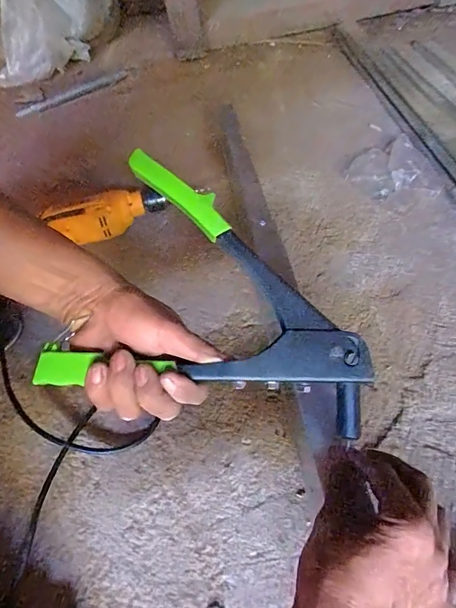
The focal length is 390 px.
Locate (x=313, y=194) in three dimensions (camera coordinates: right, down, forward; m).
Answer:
(0.152, -0.195, 0.688)

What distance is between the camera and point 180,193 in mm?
308

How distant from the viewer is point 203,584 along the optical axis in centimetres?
34.5

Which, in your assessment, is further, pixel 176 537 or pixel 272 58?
pixel 272 58

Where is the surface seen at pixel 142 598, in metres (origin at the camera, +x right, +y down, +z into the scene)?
(-0.073, 0.253, 0.344)

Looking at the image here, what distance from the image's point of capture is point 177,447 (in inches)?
16.81

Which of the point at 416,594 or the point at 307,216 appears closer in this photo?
the point at 416,594

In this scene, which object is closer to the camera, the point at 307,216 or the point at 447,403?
the point at 447,403

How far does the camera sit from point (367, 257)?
57.7 centimetres

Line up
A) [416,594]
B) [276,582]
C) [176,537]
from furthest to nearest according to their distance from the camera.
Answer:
1. [176,537]
2. [276,582]
3. [416,594]

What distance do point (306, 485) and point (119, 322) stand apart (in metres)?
0.245

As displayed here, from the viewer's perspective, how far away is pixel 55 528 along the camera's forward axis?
0.388 meters

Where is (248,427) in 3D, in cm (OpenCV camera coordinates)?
(2.2, 13.6, 43.4)

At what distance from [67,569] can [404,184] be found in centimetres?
70.1

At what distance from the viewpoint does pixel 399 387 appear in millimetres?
439

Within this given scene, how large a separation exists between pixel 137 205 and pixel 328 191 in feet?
1.101

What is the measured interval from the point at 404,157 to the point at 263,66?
645mm

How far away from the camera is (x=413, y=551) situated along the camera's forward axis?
21.9 centimetres

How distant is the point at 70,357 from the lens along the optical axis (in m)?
0.288

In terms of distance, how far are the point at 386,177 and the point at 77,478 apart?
2.132 feet

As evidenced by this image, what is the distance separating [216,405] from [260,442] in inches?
2.62

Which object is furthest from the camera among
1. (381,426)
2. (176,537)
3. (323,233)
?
(323,233)

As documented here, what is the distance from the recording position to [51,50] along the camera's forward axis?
4.300ft
